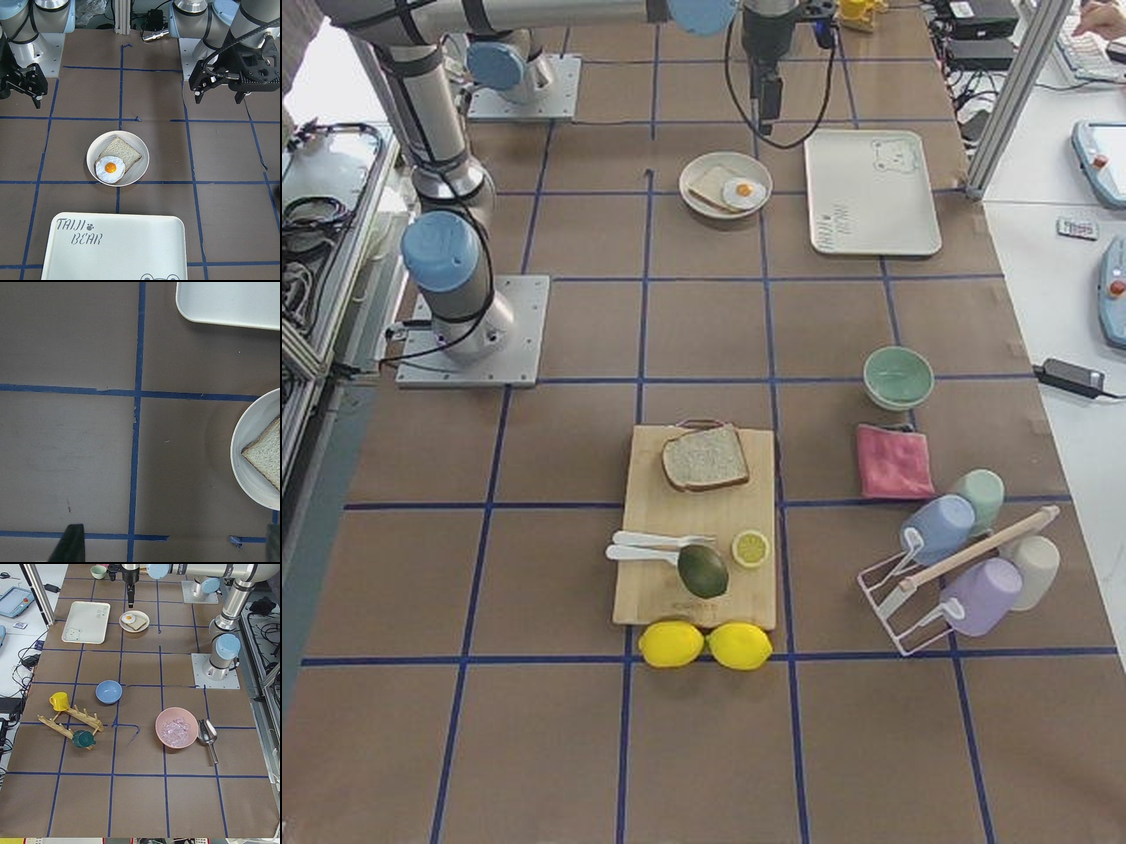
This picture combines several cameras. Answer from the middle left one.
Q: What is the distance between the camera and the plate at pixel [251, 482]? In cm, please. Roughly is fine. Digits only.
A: 48
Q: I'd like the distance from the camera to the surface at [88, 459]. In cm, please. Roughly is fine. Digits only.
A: 49
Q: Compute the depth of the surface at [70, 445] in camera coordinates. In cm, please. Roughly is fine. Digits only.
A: 48
